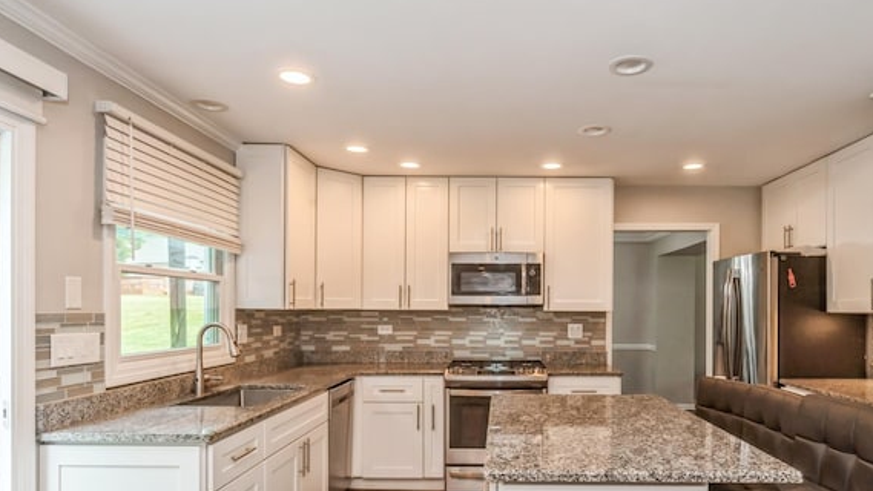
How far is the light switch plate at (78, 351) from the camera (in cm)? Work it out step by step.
Opposite edges: (50, 349), (101, 349)
Actual span ≈ 19.8 cm
Span in pixels = 101 - 50 = 51 px
Focal length ≈ 510 px
Depth = focal length * actual span / span in pixels = 510 * 19.8 / 51 = 198.0 cm
